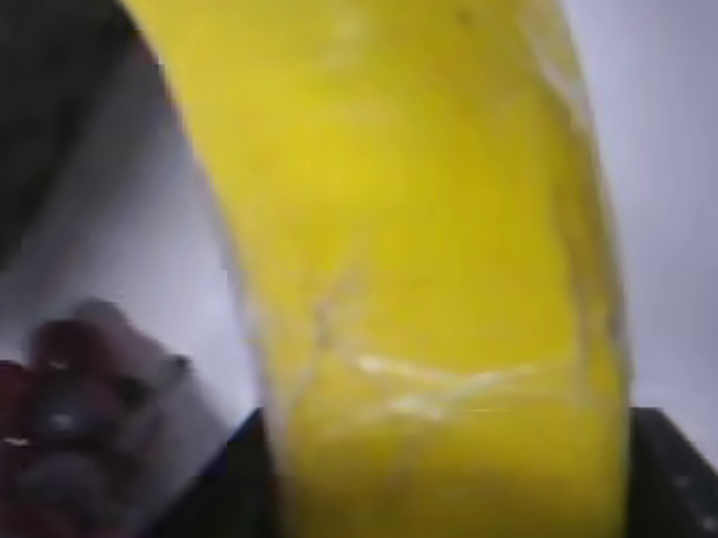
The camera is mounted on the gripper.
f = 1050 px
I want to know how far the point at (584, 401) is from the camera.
8.1 cm.
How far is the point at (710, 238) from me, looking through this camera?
21.3 cm.
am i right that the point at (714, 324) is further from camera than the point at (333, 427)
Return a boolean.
True
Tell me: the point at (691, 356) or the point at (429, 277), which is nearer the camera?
The point at (429, 277).
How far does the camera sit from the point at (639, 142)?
21.3 cm.
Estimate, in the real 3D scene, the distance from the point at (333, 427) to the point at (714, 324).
15.1 cm.
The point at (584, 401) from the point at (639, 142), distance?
14.3 cm.
